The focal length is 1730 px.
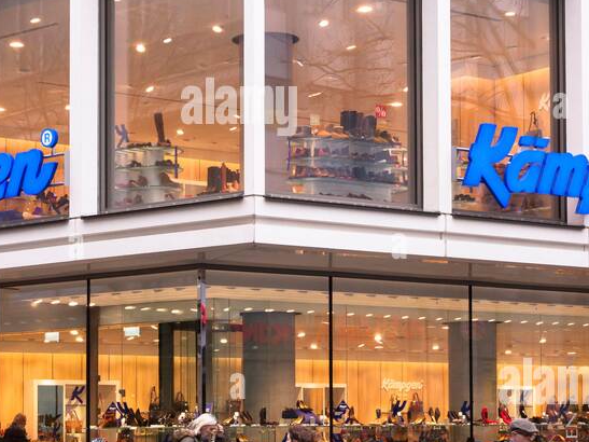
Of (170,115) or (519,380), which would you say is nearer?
(170,115)

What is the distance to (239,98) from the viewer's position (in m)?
24.0

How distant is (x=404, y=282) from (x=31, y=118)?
6.55 metres

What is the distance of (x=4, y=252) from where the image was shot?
1062 inches

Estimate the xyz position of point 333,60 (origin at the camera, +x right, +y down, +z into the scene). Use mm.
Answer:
(561, -2311, 24900)

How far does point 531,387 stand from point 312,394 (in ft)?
16.8

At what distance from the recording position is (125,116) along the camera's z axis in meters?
25.6

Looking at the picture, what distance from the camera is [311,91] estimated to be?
24594 mm

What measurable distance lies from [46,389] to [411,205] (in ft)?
22.7

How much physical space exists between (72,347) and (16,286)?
2002mm

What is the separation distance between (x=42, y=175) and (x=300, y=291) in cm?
436

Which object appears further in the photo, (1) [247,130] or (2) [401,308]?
(2) [401,308]

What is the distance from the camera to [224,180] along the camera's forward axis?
948 inches

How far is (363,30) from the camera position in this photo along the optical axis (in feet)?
83.0

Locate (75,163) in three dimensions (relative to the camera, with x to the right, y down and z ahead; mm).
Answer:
(-3277, -862, 25769)

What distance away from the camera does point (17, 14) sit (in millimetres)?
27487

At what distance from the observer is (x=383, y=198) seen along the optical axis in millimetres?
25389

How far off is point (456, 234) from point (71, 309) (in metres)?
6.40

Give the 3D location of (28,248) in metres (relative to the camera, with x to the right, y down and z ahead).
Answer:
(-4.12, 0.43, 26.62)

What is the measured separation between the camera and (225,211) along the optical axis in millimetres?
23728

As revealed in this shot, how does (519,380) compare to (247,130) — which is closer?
(247,130)
